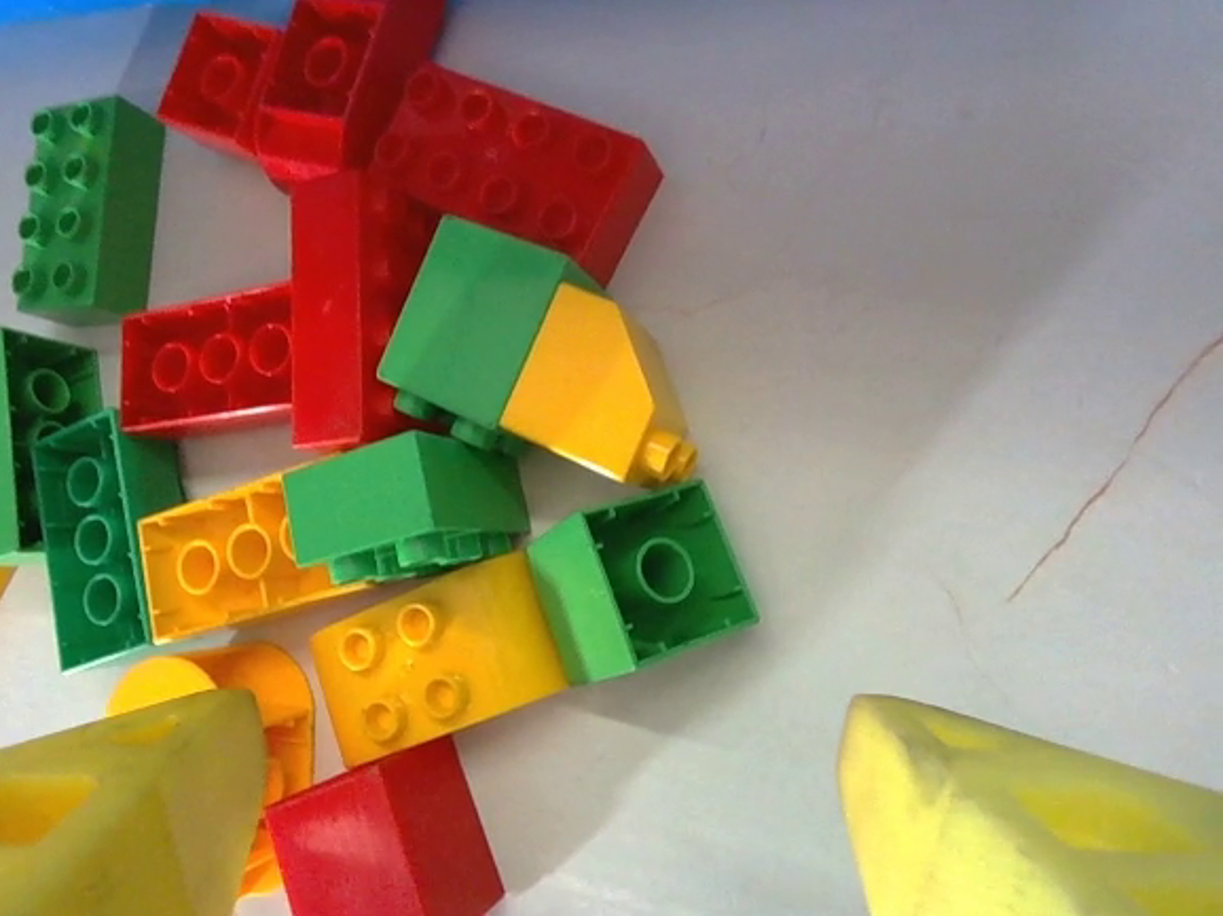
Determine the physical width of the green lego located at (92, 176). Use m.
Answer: Roughly 0.037 m.
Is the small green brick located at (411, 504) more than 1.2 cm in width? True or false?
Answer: True.
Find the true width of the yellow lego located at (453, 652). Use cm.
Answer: I'd put it at 3.0 cm.
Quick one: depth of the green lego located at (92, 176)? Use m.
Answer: 0.237 m, roughly.
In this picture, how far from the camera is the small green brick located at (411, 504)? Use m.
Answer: About 0.155 m.
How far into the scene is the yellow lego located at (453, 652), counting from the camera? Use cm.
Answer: Around 17.8 cm.
